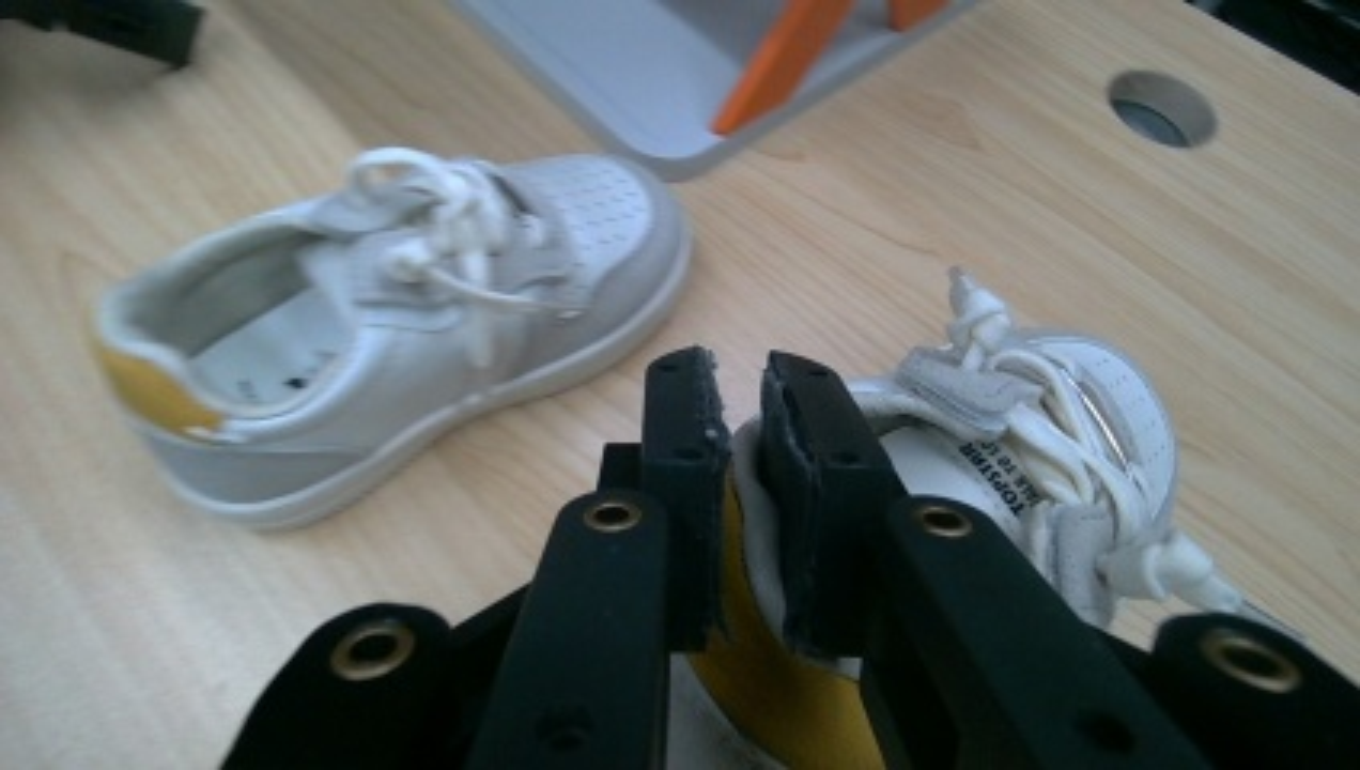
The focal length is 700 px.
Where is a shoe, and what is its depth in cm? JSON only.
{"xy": [421, 296], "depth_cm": 15.9}
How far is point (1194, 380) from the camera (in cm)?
24.2
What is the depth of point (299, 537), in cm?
19.3
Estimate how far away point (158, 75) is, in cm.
26.8
